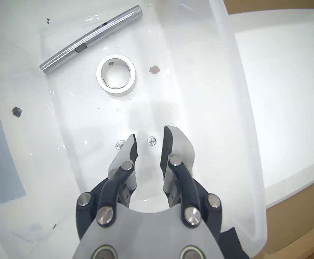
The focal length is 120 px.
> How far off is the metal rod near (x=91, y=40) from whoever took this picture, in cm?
Roughly 15.1 cm.
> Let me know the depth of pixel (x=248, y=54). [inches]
Around 6.8 in.
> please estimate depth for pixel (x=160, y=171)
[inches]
Around 6.8 in.
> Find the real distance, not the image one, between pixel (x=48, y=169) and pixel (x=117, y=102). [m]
0.134 m
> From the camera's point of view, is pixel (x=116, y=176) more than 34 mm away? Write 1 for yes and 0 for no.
1
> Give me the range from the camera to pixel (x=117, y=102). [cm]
It's roughly 16.5 cm from the lens.
